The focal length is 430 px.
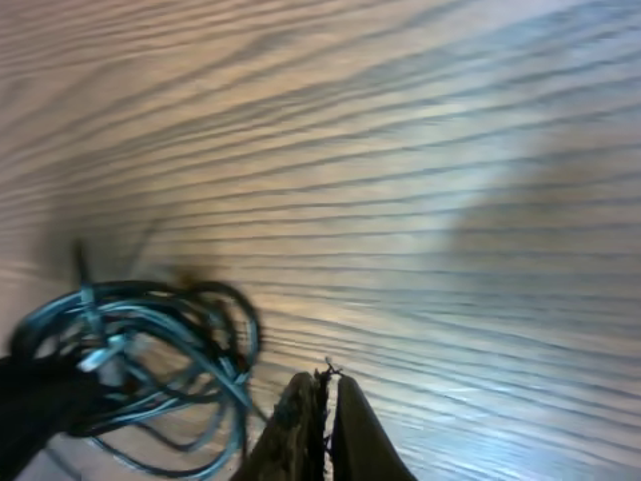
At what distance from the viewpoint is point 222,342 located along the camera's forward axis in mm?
236

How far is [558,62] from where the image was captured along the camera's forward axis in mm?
139

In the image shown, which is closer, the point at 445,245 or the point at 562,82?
the point at 562,82

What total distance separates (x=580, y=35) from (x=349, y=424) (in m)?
0.139

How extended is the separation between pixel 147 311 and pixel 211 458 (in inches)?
4.16

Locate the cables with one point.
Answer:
(158, 354)

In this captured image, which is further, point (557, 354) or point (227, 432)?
point (227, 432)

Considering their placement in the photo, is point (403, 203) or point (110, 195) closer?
point (403, 203)

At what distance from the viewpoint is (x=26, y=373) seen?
0.222m

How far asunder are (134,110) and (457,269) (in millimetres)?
181

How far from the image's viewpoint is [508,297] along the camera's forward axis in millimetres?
164

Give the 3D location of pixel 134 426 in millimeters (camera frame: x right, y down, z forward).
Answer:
(-127, 127, 298)

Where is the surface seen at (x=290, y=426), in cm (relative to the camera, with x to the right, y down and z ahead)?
(-0.5, 2.9, 6.8)

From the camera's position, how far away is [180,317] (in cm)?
23.4

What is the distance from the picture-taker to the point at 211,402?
249 mm

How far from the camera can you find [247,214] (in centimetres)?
21.1

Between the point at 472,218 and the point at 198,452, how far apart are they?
22.4 cm

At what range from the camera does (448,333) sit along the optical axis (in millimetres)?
179
